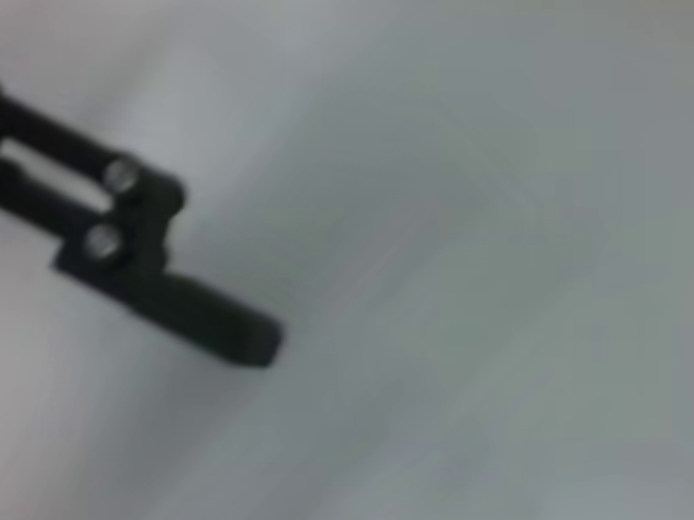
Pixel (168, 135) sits 309 millimeters from the camera.
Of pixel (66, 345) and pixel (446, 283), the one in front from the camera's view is pixel (446, 283).
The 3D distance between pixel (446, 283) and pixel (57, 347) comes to 115 millimeters.
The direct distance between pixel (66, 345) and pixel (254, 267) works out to 61 millimeters.
